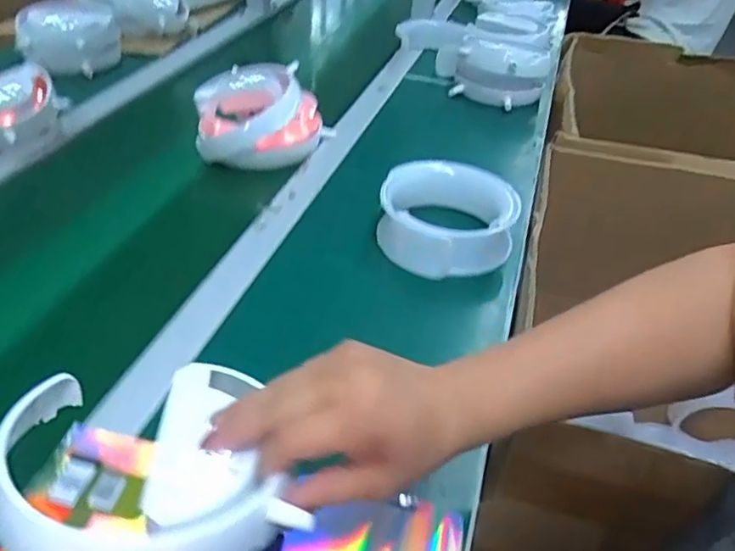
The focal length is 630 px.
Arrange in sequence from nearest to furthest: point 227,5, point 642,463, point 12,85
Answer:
point 642,463, point 12,85, point 227,5

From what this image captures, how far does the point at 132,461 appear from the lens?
0.44 m

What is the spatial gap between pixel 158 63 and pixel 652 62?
86.5cm

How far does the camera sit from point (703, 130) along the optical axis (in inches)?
44.97

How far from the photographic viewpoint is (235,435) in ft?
1.12

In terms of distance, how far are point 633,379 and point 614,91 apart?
86.4 cm

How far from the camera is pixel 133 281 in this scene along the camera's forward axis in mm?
832

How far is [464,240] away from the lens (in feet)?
2.00

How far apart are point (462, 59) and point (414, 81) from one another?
0.09m

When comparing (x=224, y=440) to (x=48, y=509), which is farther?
(x=48, y=509)

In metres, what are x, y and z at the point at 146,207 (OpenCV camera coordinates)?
(-0.297, -0.092, 0.840)

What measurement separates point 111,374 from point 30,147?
306mm

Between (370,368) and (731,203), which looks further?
(731,203)

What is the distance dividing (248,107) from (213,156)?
8.9 cm

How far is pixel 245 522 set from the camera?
314mm

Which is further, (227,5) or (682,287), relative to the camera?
(227,5)

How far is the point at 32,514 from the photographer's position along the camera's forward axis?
289 mm

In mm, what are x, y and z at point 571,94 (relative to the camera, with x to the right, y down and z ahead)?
(324, -288, 994)

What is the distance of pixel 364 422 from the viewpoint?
313 millimetres

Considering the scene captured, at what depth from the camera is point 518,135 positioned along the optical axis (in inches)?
38.93

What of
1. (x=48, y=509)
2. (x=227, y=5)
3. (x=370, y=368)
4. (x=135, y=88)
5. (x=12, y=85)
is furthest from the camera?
(x=227, y=5)

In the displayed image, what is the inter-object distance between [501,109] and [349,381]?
0.77 metres

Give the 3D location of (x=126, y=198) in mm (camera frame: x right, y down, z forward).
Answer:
(-344, -109, 891)
